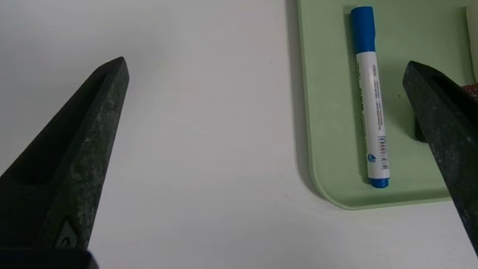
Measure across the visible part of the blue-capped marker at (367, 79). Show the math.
True span ~ 14.4 cm
Opposite edges: (360, 7), (379, 188)
Apparent span = sqrt((379 - 360)**2 + (188 - 7)**2) = 182 px
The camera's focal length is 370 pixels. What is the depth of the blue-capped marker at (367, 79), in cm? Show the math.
Distance from the camera = focal length * true span / apparent span = 370 * 14.4 / 182 = 29.3 cm
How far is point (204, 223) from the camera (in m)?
0.271
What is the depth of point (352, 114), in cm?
30.3
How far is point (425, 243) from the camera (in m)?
0.299
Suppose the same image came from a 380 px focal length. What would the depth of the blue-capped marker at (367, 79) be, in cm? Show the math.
Distance from the camera = focal length * true span / apparent span = 380 * 14.4 / 182 = 30.1 cm
